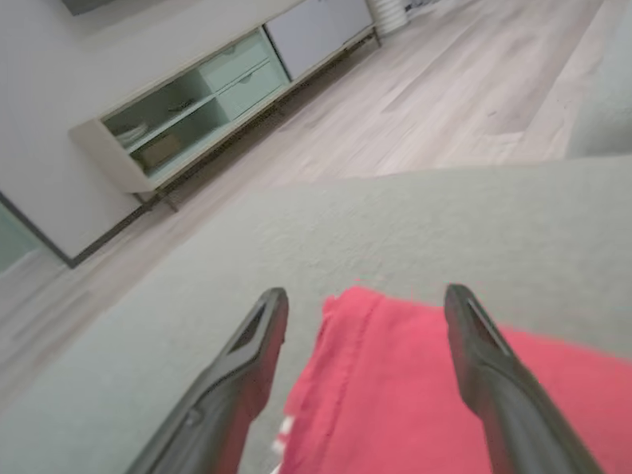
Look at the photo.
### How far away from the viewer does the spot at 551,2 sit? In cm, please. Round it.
It's about 192 cm away.

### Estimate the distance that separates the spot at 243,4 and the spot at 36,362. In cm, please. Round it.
roughly 221 cm

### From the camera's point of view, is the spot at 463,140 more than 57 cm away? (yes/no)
Yes.

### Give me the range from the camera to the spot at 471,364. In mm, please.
The camera is 77 mm from the spot at 471,364.

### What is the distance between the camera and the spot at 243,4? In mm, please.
The camera is 2518 mm from the spot at 243,4.

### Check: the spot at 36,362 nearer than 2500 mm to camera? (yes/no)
Yes.

